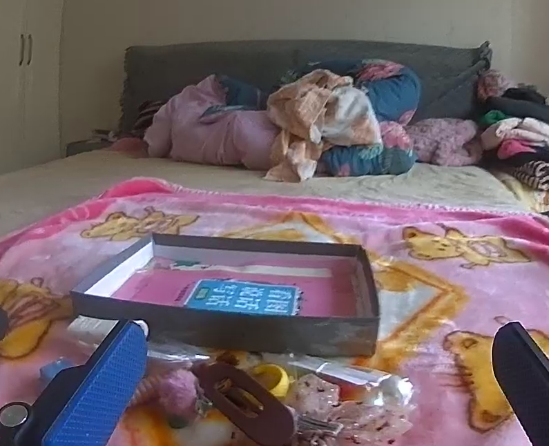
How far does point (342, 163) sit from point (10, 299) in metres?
1.16

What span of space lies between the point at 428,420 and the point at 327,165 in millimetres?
1213

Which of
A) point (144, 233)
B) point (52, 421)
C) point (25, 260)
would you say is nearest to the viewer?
point (52, 421)

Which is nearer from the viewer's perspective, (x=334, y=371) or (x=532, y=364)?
(x=532, y=364)

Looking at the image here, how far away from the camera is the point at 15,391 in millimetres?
290

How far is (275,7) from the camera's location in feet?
7.83

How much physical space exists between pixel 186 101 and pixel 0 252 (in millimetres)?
1681

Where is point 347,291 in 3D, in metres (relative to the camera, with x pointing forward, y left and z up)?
(0.513, -0.089, -0.084)

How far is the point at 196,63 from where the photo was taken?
236.8 cm

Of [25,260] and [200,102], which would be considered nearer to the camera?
[25,260]

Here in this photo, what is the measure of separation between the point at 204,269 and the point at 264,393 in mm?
319

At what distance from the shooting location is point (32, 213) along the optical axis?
919mm

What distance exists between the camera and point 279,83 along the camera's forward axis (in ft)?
6.52

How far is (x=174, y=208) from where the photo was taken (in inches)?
34.53

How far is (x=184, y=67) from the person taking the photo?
2.38 metres

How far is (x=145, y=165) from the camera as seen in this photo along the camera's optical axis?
162.5 centimetres

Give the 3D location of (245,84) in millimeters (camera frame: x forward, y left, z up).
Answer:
(2154, 162, 726)

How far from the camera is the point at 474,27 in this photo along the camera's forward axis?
6.976 feet

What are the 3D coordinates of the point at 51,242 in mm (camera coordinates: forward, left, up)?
(659, 386, -36)

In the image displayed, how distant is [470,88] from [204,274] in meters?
2.00

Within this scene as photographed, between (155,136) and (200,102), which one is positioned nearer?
(155,136)

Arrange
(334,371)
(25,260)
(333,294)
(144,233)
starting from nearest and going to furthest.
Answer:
(334,371), (333,294), (25,260), (144,233)

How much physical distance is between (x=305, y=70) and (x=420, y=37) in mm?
912
